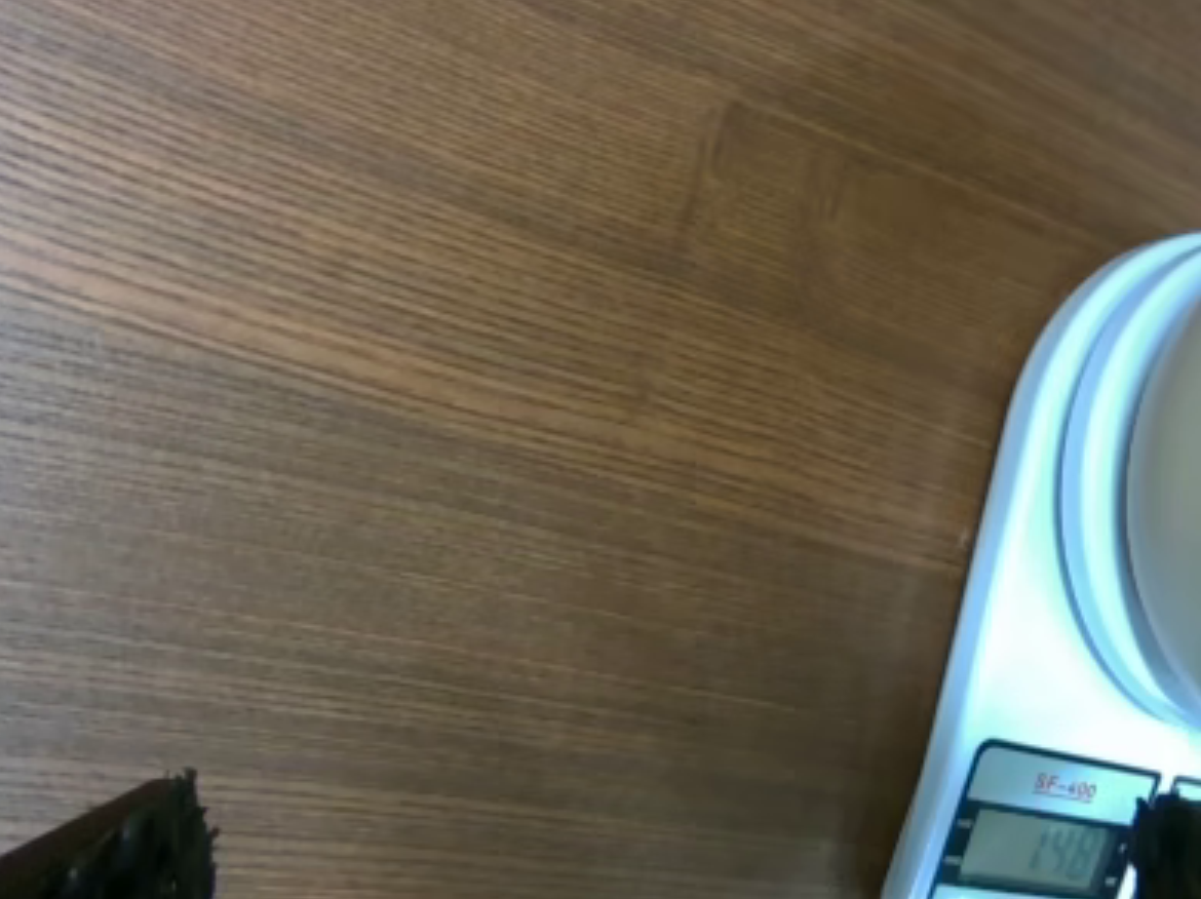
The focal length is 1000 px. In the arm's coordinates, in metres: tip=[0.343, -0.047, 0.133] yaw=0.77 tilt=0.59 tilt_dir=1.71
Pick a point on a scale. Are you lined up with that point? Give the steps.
Scale: pixel (1076, 728)
Going straight down, the gripper lands at: (463, 638)
Error right in the picture ≈ 0.160 m
Error up in the picture ≈ -0.028 m
Picture right, in the arm's axes = (cos(yaw), sin(yaw)) = (cos(0.77), sin(0.77)) = (0.718, 0.696)
Picture up, in the arm's axes = (-sin(yaw), cos(yaw)) = (-0.696, 0.718)
Move = error right × picture right + error up × picture up = 0.160 × (0.718, 0.696) + (-0.028) × (-0.696, 0.718) = (0.134, 0.091) m
New position = tip + move = (0.343, -0.047) + (0.134, 0.091) = (0.477, 0.044) m
Length of the move = √(0.134² + 0.091²) = 0.162 m
Lined up (within 0.02 m)? 0.162 ≥ 0.02, so no
